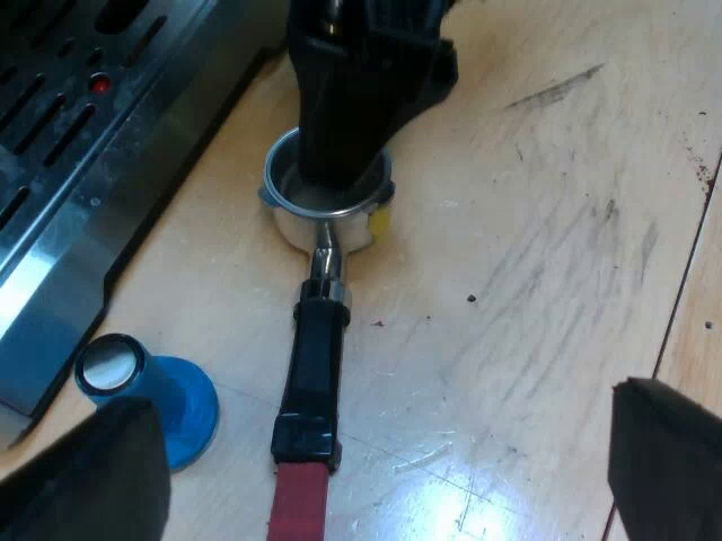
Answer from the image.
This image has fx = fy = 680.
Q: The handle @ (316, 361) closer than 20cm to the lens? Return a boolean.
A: false
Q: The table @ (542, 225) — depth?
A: About 34.8cm.
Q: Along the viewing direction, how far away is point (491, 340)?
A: Maybe 32.1cm.
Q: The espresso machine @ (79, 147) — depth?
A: It's about 29.7cm away.
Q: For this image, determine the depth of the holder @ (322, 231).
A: It's 30.6cm away.
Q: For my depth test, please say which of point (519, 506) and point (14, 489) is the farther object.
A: That would be point (519, 506).
